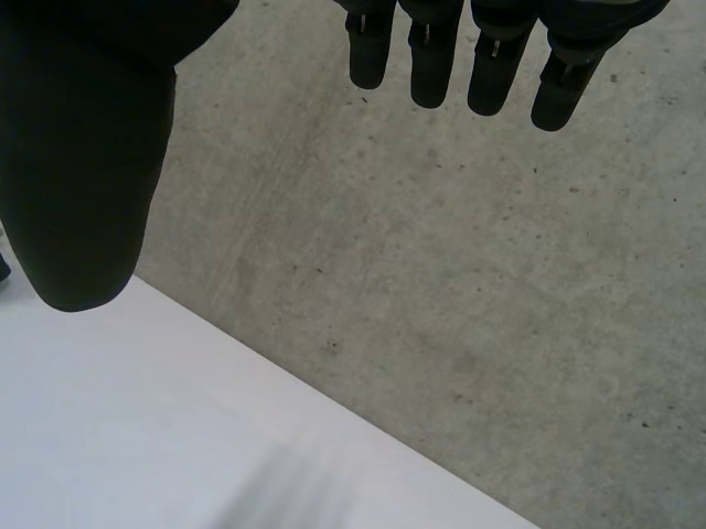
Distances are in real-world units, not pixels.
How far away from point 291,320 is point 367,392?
0.164 meters

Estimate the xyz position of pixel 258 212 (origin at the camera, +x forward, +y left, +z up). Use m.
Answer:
(0.691, 0.144, 0.078)

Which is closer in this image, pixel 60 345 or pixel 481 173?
pixel 60 345

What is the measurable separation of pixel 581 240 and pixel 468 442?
1.103 feet

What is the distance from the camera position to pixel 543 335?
615mm

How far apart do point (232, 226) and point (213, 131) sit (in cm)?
15.5

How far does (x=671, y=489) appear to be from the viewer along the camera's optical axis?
23.41 inches

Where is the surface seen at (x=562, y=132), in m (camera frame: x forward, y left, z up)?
(0.592, -0.292, 0.176)

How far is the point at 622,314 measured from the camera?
1.942 ft

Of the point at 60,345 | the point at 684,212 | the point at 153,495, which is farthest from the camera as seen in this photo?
the point at 684,212

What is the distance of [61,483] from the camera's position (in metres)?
0.329

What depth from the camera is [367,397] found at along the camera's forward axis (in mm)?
675

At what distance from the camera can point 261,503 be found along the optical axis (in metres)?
0.410

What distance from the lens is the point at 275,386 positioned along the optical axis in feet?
2.073

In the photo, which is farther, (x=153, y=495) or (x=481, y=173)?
(x=481, y=173)

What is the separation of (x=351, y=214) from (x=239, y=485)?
393 millimetres

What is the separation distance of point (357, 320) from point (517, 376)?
24.7 centimetres

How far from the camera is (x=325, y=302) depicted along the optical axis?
0.678 m

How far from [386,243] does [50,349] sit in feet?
1.439

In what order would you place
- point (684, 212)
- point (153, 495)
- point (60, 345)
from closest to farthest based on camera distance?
point (153, 495)
point (60, 345)
point (684, 212)

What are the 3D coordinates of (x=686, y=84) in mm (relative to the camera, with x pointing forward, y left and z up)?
(558, -437, 229)

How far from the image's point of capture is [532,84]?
596 mm

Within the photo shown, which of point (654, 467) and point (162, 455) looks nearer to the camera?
point (162, 455)
